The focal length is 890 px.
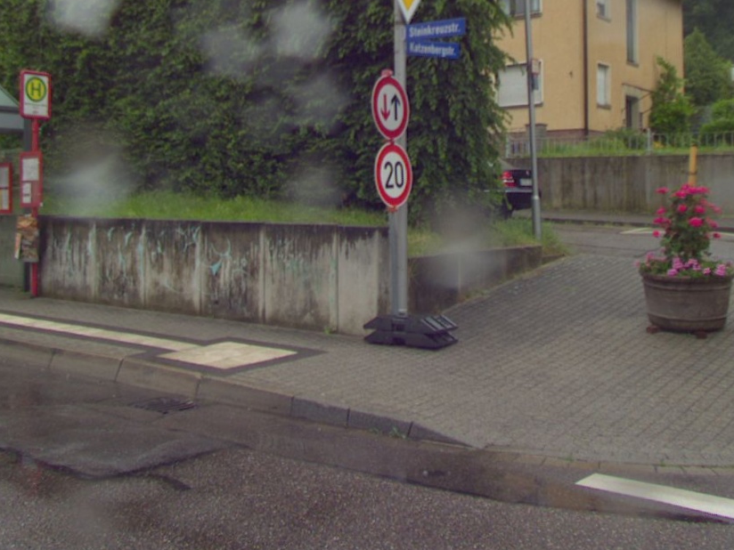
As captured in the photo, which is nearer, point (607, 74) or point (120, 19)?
point (120, 19)

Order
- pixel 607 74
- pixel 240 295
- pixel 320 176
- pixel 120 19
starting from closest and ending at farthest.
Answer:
1. pixel 240 295
2. pixel 320 176
3. pixel 120 19
4. pixel 607 74

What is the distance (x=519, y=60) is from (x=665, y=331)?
409 centimetres

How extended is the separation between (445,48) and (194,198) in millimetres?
5582

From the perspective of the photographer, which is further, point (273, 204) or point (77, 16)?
point (77, 16)

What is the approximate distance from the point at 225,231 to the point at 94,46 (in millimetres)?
5879

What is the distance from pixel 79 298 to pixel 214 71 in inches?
149

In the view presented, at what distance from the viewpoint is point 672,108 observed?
101 feet

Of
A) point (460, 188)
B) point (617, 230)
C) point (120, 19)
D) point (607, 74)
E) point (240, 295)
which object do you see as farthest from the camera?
point (607, 74)

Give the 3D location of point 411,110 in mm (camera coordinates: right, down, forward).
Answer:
(427, -1521, 8418)

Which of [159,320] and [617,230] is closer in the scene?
[159,320]

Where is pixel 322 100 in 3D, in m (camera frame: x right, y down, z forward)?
(-0.56, -2.15, 11.07)

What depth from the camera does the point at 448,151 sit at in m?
10.5

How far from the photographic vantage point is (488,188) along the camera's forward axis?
1056 cm

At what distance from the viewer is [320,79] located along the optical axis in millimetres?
11655

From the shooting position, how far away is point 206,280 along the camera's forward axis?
9.99 meters

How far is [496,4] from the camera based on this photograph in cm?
1071

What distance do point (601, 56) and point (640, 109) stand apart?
11.9ft

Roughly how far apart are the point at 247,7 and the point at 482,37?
3467mm

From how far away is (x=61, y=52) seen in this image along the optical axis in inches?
570

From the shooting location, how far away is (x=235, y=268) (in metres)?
9.74

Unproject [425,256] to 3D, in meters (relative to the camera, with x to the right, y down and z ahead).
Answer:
(0.57, -0.19, 8.91)

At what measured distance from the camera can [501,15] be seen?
10667 mm
